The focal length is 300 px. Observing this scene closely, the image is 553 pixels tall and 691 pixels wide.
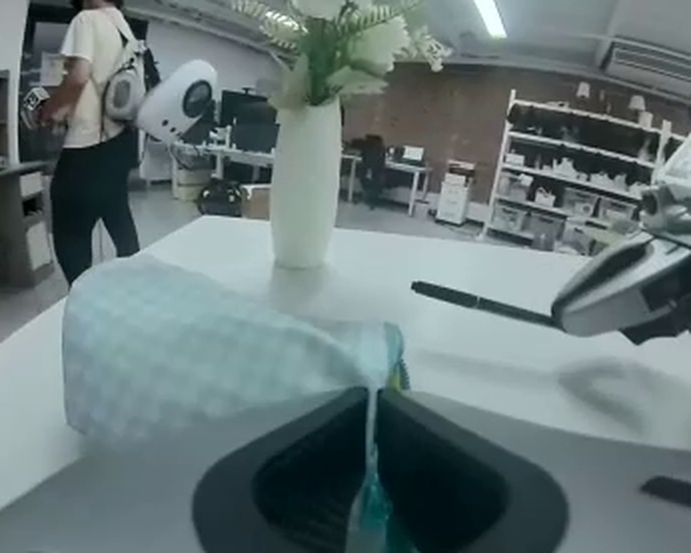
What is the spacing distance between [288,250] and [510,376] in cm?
24.6

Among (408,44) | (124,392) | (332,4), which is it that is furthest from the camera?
(408,44)

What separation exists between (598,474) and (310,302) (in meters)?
0.254

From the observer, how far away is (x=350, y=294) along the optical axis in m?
0.304

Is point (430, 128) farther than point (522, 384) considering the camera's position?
Yes

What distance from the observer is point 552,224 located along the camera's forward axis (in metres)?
3.286

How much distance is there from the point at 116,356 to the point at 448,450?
14.3 centimetres

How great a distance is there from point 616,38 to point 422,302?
426.9 cm

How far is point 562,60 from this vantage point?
293.5cm

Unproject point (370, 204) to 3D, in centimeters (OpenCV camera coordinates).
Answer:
(38.7, -112.6, 460.8)

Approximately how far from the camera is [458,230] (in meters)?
3.806

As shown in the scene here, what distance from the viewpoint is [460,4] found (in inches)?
101.07

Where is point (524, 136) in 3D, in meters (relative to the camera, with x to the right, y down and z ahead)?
(2.262, -1.752, 3.200)

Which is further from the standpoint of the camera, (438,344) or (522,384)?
(438,344)

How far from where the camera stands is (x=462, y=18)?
9.338ft

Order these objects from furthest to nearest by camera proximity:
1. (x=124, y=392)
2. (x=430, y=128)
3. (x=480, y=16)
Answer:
(x=430, y=128) > (x=480, y=16) > (x=124, y=392)

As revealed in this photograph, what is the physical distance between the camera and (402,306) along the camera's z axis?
29.3 cm

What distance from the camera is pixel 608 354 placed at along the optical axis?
23.1 cm

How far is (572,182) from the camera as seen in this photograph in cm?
307.6

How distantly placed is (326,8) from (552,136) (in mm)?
4165

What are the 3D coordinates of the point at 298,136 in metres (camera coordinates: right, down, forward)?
(-0.048, -0.138, 0.279)

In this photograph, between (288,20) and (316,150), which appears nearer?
(288,20)

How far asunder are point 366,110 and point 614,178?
3832 millimetres
